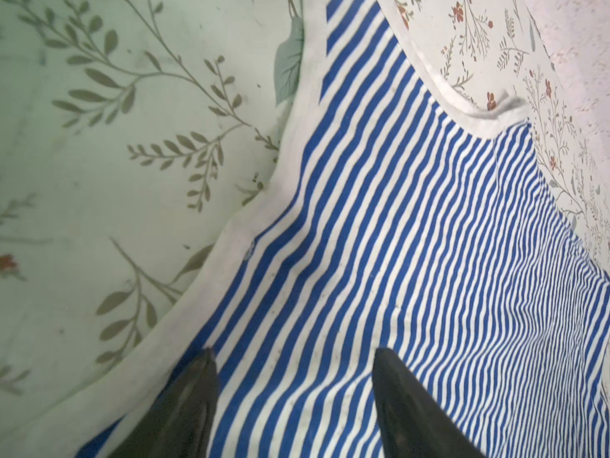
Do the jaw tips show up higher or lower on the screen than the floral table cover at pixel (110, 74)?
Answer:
Lower
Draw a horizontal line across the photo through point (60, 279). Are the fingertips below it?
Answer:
Yes
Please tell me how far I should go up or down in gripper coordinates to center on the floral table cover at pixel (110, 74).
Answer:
Up 8.2 centimeters
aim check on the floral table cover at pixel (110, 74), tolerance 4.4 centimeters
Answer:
No
